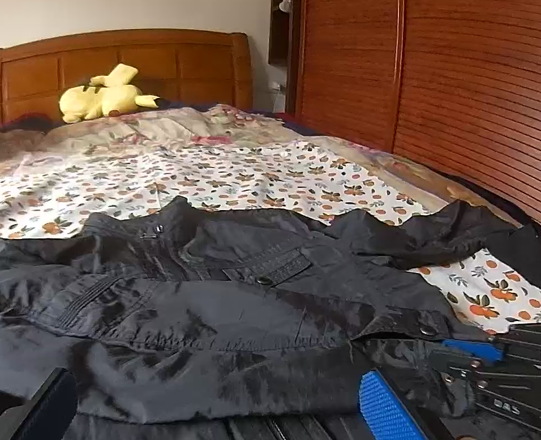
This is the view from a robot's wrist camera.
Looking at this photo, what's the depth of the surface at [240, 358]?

26.7 cm

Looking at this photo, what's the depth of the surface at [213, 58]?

182.5 cm

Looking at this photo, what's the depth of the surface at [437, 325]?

31.3 cm

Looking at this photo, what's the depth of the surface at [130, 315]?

31.4 cm

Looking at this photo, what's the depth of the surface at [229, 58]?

187.1 cm

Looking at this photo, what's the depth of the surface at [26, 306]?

28.9 cm

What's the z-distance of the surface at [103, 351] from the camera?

26.0 cm

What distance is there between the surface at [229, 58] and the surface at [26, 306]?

189.1 cm

